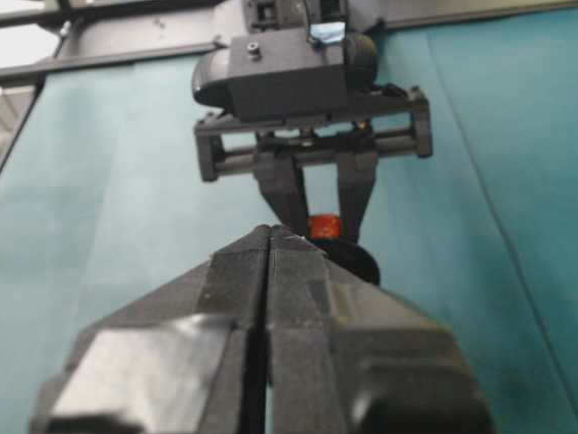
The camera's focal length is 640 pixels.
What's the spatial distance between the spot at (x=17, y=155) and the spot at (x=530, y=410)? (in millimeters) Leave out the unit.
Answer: 570
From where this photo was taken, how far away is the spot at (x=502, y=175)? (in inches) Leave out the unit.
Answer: 22
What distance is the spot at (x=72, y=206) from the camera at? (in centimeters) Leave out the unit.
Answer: 61
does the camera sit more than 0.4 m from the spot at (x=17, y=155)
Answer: Yep.
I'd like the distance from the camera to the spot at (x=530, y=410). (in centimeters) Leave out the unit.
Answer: 38
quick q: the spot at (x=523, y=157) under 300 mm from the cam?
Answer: Nope.
